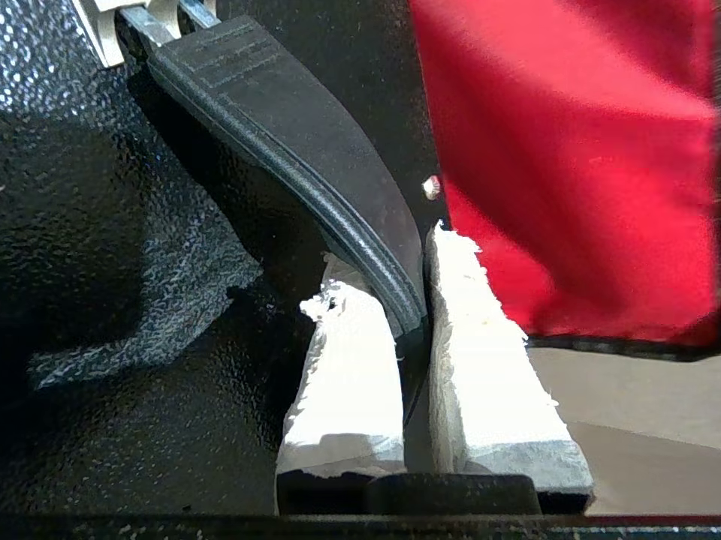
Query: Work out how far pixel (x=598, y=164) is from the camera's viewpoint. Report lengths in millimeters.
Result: 225 millimeters
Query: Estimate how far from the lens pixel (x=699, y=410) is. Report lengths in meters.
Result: 0.300 meters
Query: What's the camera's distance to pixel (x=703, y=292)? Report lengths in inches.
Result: 9.6 inches
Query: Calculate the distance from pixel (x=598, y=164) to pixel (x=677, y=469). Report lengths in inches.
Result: 10.3 inches
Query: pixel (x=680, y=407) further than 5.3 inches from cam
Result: Yes
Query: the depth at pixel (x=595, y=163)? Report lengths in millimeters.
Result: 226 millimeters
